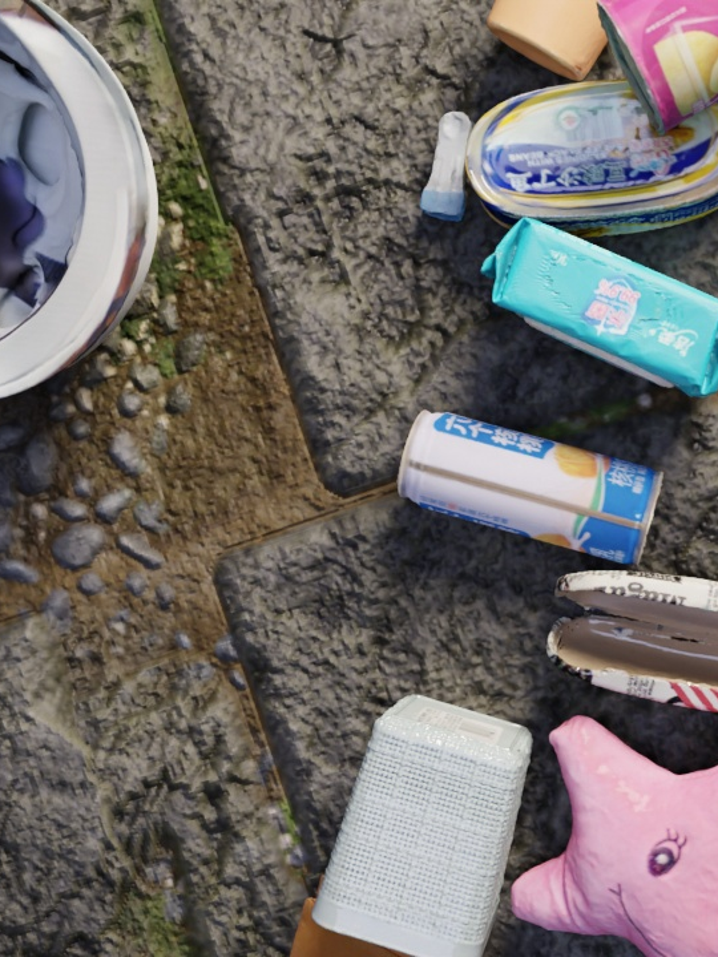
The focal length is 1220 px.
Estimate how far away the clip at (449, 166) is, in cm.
66.7
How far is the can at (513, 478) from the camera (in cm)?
65.2
